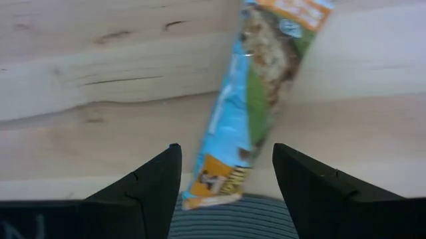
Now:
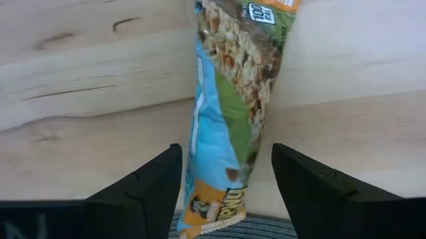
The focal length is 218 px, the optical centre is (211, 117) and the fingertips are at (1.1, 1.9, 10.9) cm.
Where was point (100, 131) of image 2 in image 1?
[140, 116]
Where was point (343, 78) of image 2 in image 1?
[352, 79]
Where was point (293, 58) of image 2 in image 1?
[312, 62]
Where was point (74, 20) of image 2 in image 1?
[132, 21]
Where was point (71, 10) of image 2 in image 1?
[131, 12]
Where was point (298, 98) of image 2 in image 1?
[312, 95]
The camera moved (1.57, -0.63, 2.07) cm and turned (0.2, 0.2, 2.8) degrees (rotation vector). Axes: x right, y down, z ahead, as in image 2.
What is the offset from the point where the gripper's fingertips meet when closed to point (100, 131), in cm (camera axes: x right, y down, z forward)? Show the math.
Same point in image 1: (140, 116)
Lens distortion: small
With the camera's turn undone = (140, 116) rotated by (-0.2, -0.2, -2.8) degrees = (139, 120)
Parallax in x = 139 - 100 = 39 px
Pixels from centre = 139 - 211 = -72 px
Depth = (focal length * move right - pixels from centre * move ahead) / parallax = (218 * 1.57 - (-72) * 2.07) / 39 = (342.26 - (-149.04)) / 39 = 491.3 / 39 = 12.6 cm
Right of the camera = (x - centre x) * depth / focal length = (100 - 211) * 12.6 / 218 = -6.4 cm
Down from the camera = (y - centre y) * depth / focal length = (131 - 117) * 12.6 / 218 = 0.8 cm
From the fingertips = (right, down, depth) - fingertips = (-6.4, 0.8, 12.6) - (1.1, 1.9, 10.9) = (-7.5, -1.1, 1.7) cm
Between the fingers? no
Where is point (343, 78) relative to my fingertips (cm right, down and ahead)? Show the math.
Same point in image 1: (352, 79)
Lens distortion: small
With the camera's turn undone = (352, 79) rotated by (-0.2, -0.2, -2.8) degrees = (349, 73)
Parallax in x = 349 - 343 = 6 px, too small to triangulate
Estimated depth: about 9.7 cm
Right of the camera = (x - centre x) * depth / focal length = (343 - 211) * 9.7 / 218 = 5.9 cm
Down from the camera = (y - centre y) * depth / focal length = (78 - 117) * 9.7 / 218 = -1.7 cm
From the fingertips = (right, down, depth) - fingertips = (5.9, -1.7, 9.7) - (1.1, 1.9, 10.9) = (4.8, -3.6, -1.2) cm
Between the fingers? no
